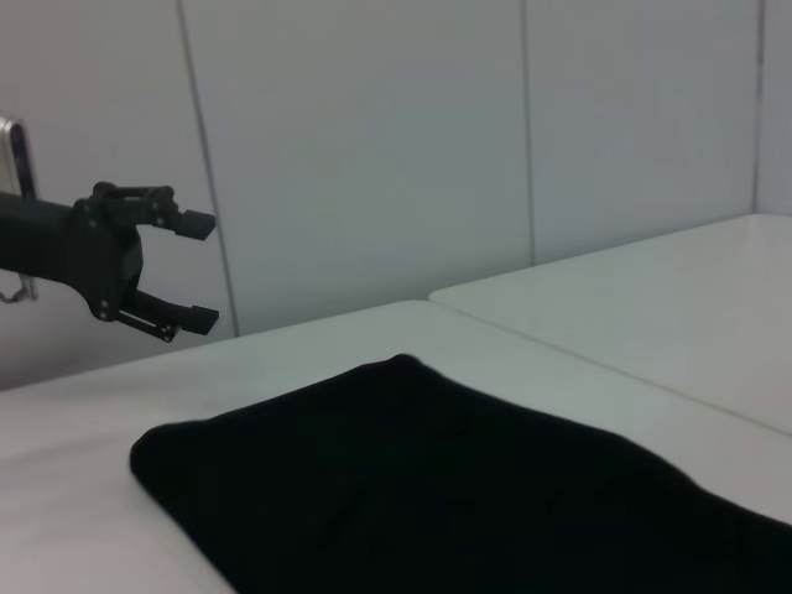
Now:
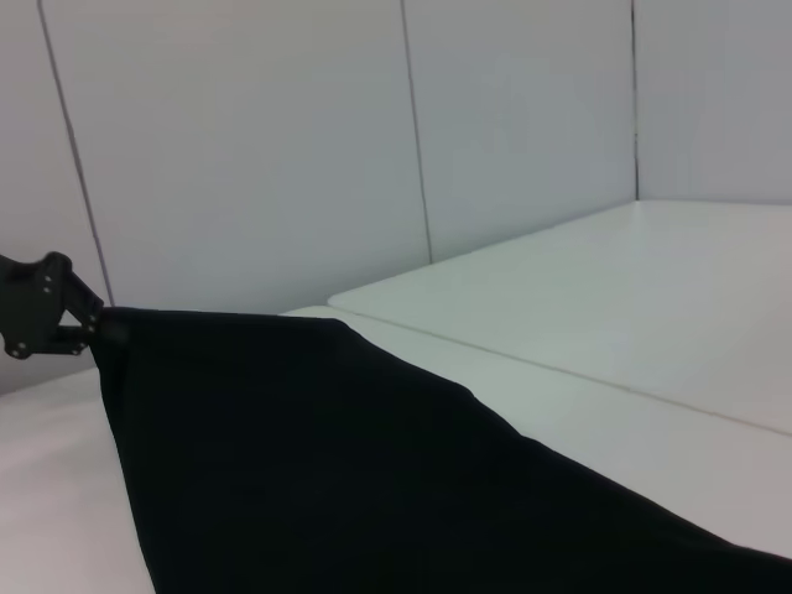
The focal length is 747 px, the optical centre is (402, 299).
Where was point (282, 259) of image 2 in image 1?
[388, 253]
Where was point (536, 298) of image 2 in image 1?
[641, 310]
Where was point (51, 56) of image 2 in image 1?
[190, 50]
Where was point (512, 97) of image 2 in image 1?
[630, 102]
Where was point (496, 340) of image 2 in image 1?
[598, 351]
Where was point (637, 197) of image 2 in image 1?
[755, 210]
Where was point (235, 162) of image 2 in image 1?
[351, 157]
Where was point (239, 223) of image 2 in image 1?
[350, 216]
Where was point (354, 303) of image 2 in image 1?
[455, 301]
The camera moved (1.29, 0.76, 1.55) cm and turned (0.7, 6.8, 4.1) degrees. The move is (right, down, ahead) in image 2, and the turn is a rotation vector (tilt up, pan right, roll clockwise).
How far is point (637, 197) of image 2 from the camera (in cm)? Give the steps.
Same point in image 1: (755, 210)
Lens distortion: small
With the camera's turn undone = (755, 210) rotated by (-0.7, -6.8, -4.1) degrees = (645, 202)
Parallax in x = 645 - 637 = 8 px, too small to triangulate
Estimated depth ~ 117.4 cm
